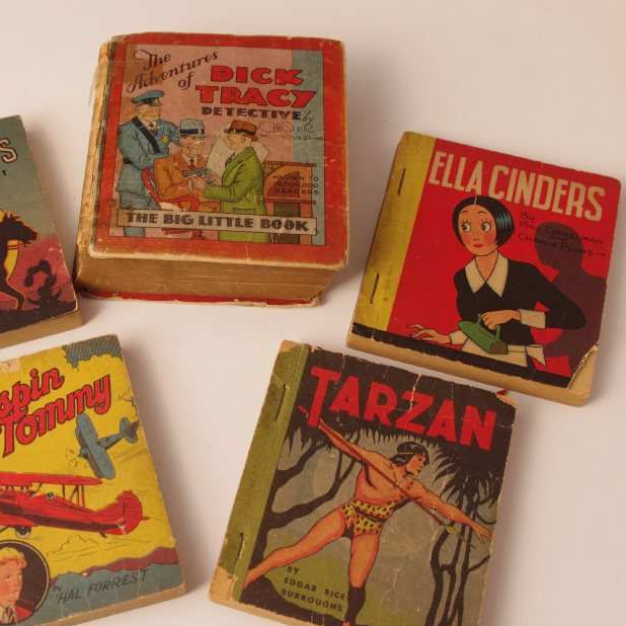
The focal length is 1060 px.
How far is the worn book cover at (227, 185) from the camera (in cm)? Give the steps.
Endpoints: (84, 169), (348, 168)
Physical size ≈ 10.9 cm
Apparent size = √((348 - 84)² + (169 - 168)²) = 264 px
Depth = focal length · physical size / apparent size = 1060 · 10.9 / 264 = 43.8 cm
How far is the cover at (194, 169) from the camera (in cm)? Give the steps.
Endpoints: (84, 172), (347, 172)
Physical size ≈ 10.9 cm
Apparent size = 347 - 84 = 263 px
Depth = focal length · physical size / apparent size = 1060 · 10.9 / 263 = 43.9 cm
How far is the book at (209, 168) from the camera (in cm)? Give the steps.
Endpoints: (84, 170), (348, 170)
Physical size ≈ 10.9 cm
Apparent size = 348 - 84 = 264 px
Depth = focal length · physical size / apparent size = 1060 · 10.9 / 264 = 43.8 cm
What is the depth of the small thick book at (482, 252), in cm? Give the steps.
Endpoints: (373, 237), (605, 295)
Physical size ≈ 9.7 cm
Apparent size = √((605 - 373)² + (295 - 237)²) = 239 px
Depth = focal length · physical size / apparent size = 1060 · 9.7 / 239 = 43.0 cm
